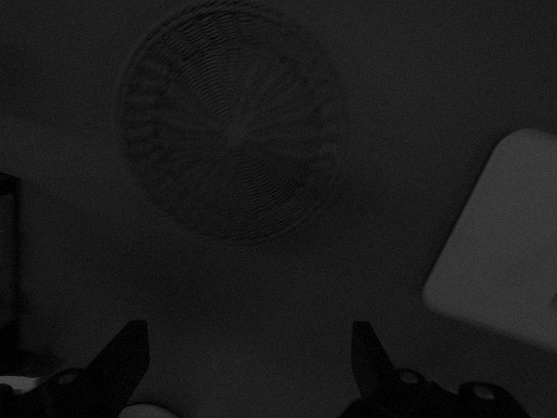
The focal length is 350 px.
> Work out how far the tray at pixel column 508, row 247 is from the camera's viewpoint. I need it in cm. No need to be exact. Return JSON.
{"result_cm": 46}
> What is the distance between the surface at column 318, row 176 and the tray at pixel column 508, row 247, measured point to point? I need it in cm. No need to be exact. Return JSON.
{"result_cm": 28}
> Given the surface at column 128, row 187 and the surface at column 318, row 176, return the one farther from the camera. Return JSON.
{"result": "surface at column 128, row 187"}
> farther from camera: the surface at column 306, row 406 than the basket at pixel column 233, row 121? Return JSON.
{"result": true}
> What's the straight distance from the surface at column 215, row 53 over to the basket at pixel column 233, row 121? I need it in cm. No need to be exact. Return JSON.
{"result_cm": 8}
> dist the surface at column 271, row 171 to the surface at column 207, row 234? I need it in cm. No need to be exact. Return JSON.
{"result_cm": 12}
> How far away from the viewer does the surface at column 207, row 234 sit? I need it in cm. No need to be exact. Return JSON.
{"result_cm": 46}
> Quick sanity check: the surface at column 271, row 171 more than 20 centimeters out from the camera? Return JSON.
{"result": true}
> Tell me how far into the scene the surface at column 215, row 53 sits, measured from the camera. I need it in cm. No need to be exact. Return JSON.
{"result_cm": 43}
